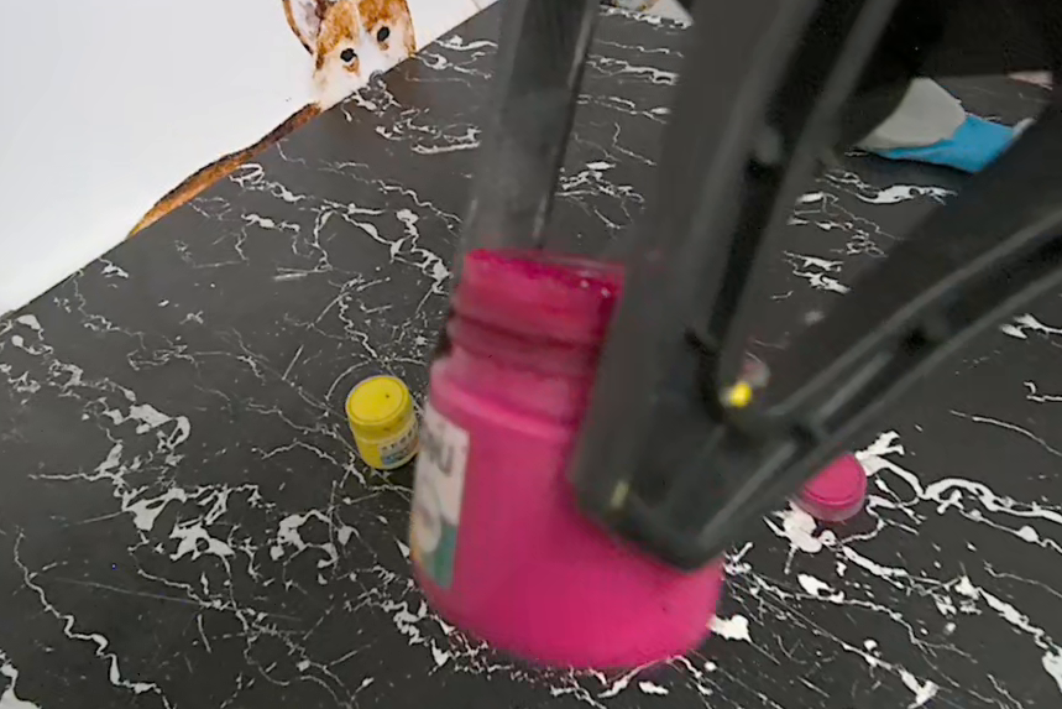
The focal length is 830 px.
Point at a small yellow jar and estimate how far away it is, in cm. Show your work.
Position in the image: (382, 417)
Edges: (373, 377), (396, 469)
Span in the image = √((396 − 373)² + (469 − 377)²) = 95 px
True span ≈ 4.5 cm
Distance from the camera = focal length × true span / span in the image = 830 × 4.5 / 95 = 39.3 cm
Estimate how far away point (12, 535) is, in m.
0.433
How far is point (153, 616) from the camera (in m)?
0.387
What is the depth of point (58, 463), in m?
0.466
